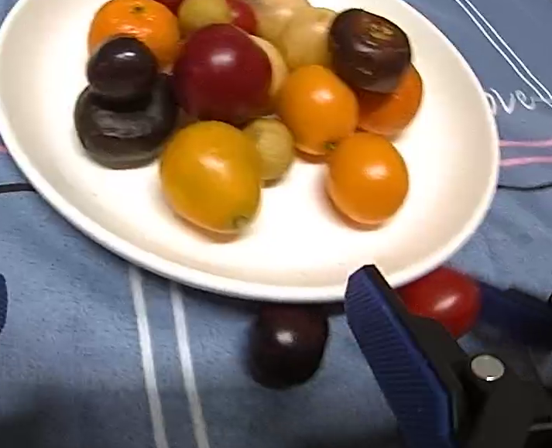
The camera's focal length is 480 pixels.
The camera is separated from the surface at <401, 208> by 19.8 centimetres.
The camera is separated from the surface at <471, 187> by 20.8 centimetres.
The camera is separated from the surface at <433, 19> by 34.0 centimetres.
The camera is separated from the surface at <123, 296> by 16.3 centimetres.
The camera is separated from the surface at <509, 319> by 16.8 centimetres.
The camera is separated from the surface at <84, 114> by 17.4 centimetres.
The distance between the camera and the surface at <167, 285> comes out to 16.7 centimetres.
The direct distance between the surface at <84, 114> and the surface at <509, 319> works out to 18.7 centimetres.
